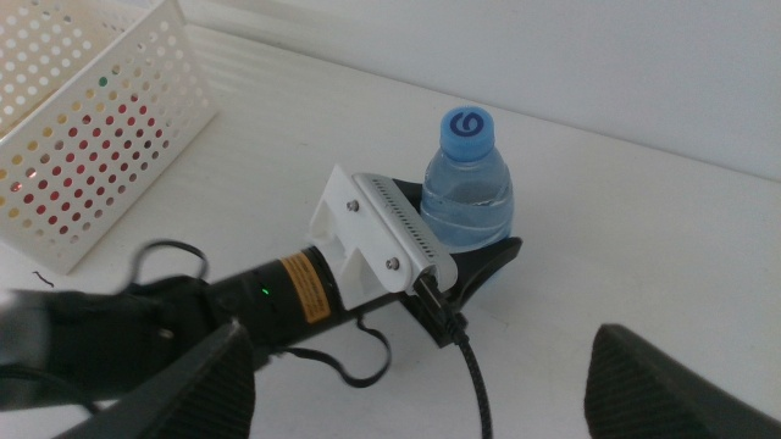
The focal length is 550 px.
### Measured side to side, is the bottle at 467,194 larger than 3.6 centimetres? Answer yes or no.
yes

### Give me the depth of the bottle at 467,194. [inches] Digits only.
13.5

